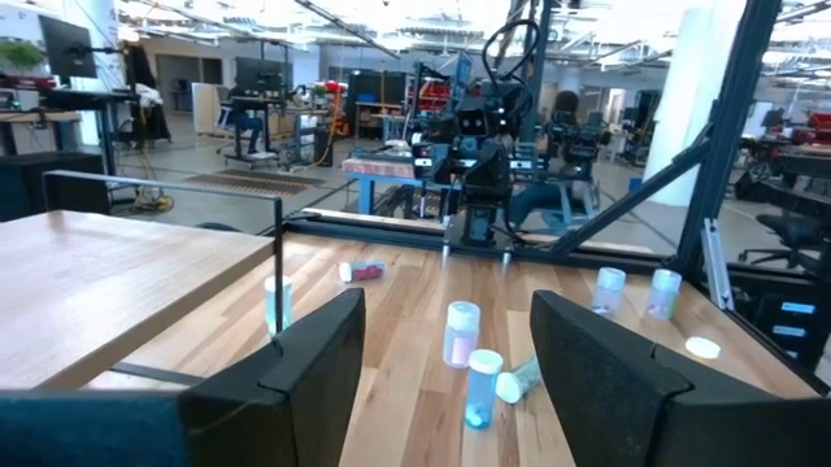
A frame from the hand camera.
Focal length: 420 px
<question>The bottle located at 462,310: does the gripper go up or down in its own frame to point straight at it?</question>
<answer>Go down.</answer>
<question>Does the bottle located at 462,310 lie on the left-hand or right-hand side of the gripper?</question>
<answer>That's right.</answer>
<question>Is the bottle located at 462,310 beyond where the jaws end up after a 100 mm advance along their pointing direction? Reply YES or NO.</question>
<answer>YES</answer>
